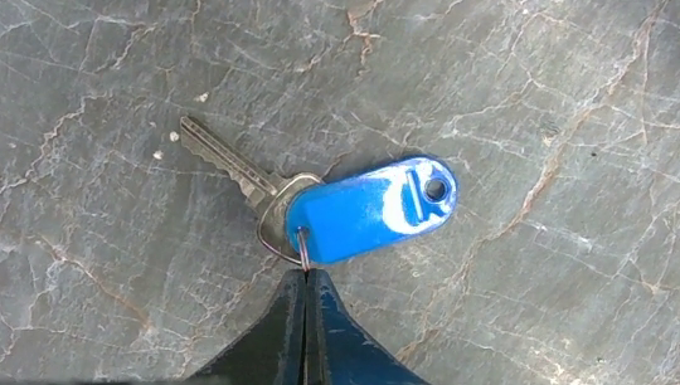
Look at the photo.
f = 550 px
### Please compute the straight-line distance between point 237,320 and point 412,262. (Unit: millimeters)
About 58 millimeters, straight-line.

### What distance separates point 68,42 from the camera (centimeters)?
About 13.9 centimeters from the camera.

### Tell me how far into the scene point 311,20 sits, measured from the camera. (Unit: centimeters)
Somewhere near 14.1 centimeters.

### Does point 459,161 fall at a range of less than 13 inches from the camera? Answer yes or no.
Yes

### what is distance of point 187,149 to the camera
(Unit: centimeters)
Close to 15.0 centimeters.

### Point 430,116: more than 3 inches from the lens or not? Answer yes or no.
Yes

